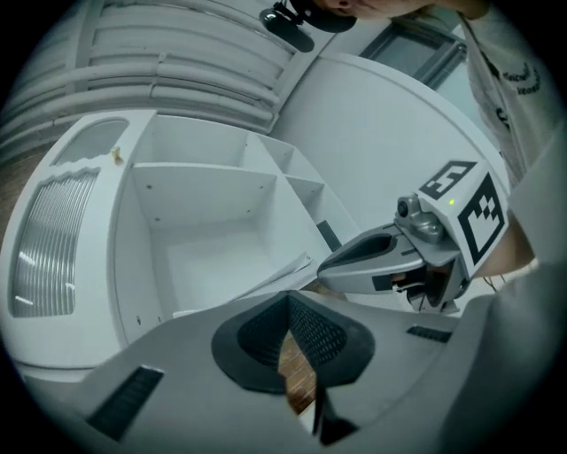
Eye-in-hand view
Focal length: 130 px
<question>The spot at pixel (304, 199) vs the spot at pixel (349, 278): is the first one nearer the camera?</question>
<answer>No.</answer>
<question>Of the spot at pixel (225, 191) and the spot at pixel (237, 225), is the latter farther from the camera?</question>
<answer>Yes.</answer>
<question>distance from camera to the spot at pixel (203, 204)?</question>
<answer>36.6cm.</answer>
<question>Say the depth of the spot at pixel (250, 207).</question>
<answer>50.2cm.</answer>
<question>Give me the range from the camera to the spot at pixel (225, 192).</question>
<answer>37.8cm.</answer>
